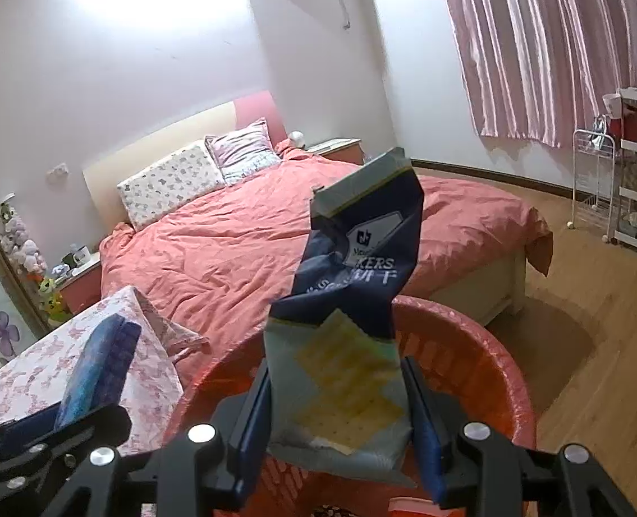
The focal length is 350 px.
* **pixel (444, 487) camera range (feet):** 0.2
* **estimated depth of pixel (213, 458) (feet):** 0.2
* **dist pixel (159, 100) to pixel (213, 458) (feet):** 8.5
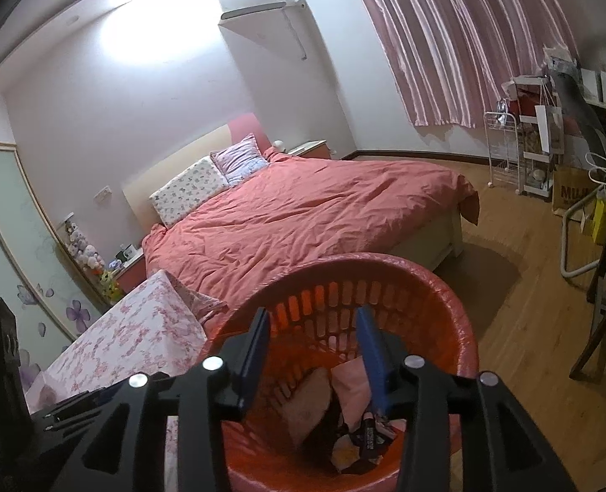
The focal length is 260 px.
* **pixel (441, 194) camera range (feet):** 2.9
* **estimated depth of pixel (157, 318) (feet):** 1.2
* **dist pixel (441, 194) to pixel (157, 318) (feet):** 3.2
